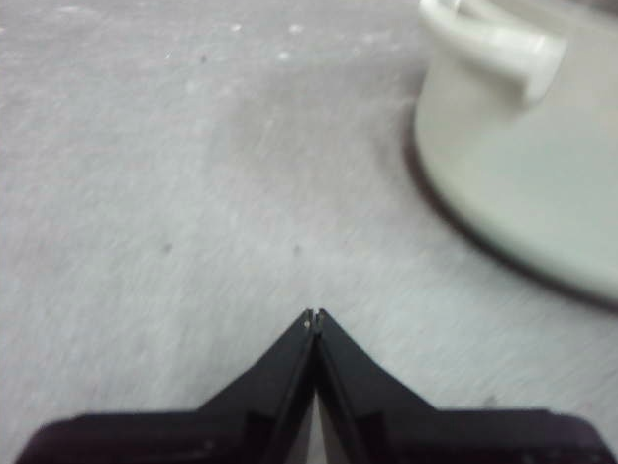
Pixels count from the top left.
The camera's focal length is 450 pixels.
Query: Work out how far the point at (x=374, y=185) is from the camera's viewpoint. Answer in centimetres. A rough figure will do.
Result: Approx. 30 cm
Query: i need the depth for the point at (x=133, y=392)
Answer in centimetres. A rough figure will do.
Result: Approx. 19 cm
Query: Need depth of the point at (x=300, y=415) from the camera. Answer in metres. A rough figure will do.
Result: Approx. 0.10 m
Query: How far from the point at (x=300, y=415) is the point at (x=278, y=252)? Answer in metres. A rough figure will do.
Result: Approx. 0.16 m
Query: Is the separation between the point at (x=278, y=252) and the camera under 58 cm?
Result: Yes
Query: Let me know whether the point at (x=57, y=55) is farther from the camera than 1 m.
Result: No
